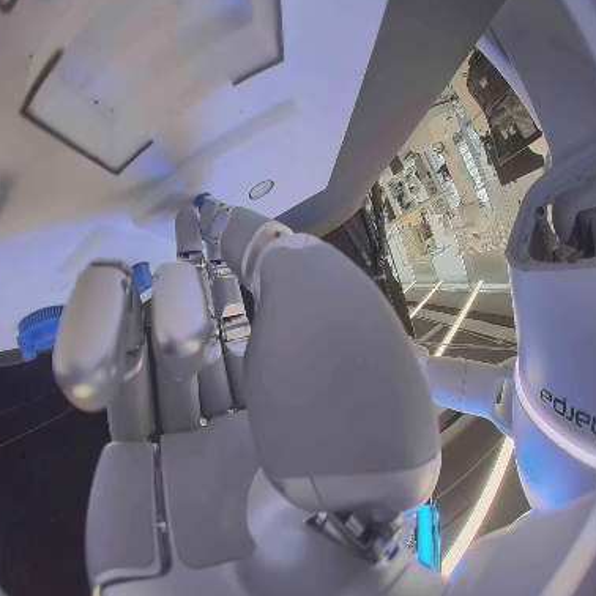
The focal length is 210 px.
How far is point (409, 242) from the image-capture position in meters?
3.096

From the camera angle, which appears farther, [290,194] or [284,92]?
[290,194]

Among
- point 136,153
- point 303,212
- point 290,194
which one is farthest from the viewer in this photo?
point 303,212

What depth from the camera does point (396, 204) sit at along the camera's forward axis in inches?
115.54

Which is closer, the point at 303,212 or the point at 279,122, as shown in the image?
the point at 279,122

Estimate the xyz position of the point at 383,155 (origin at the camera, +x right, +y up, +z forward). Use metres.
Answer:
(0.123, 0.155, 0.258)

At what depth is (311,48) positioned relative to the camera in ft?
0.228

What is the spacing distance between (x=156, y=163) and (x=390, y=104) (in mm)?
184

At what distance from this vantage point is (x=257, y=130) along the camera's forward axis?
10.1cm

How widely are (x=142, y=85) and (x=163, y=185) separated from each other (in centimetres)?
6.7

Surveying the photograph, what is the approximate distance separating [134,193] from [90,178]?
0.089ft

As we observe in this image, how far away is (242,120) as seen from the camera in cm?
8.8

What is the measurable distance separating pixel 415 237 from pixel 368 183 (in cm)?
318.5

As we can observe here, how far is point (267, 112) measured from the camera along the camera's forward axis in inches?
3.67

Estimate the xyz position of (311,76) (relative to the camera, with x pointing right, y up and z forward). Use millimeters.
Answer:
(10, 90, 86)

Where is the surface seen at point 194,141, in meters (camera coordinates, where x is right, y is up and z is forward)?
(-0.047, 0.059, 0.081)

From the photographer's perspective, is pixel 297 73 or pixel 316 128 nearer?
pixel 297 73

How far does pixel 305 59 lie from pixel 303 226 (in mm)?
321

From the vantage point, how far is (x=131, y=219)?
0.326 feet

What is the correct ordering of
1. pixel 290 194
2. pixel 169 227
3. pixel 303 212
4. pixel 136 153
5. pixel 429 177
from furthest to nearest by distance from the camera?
pixel 429 177, pixel 303 212, pixel 290 194, pixel 169 227, pixel 136 153

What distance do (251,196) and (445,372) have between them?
46.6 cm

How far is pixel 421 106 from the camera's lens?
17.3 cm

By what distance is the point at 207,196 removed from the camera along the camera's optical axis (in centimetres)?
11.8
